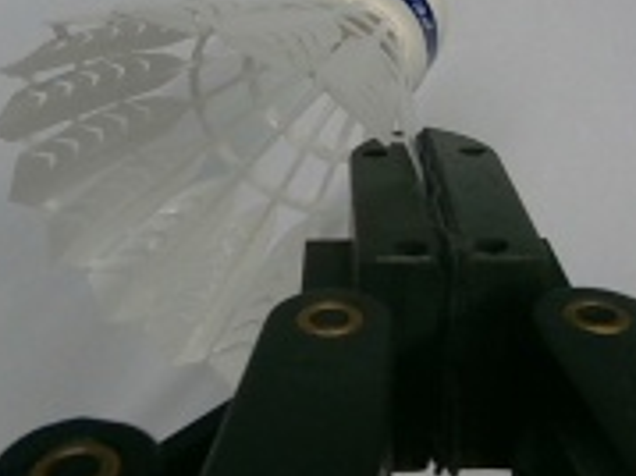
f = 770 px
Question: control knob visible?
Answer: no

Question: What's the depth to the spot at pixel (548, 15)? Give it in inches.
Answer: 8.8

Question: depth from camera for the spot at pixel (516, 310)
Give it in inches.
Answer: 3.3

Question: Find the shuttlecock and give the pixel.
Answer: (218, 140)

